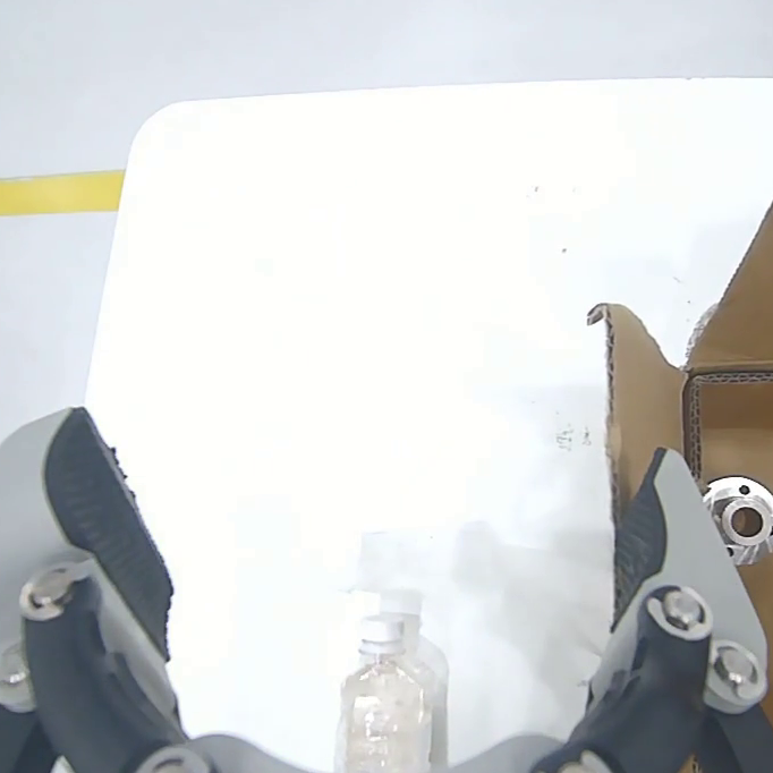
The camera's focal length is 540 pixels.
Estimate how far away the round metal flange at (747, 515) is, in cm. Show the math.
True size ~ 5.2 cm
Opposite edges: (729, 477), (766, 554)
Size in pixels = sqrt((766 - 729)**2 + (554 - 477)**2) = 85 px
Depth = focal length * true size / size in pixels = 540 * 5.2 / 85 = 33.0 cm
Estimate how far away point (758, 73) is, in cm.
98.2
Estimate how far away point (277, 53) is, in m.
1.19
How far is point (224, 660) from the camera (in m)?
0.41
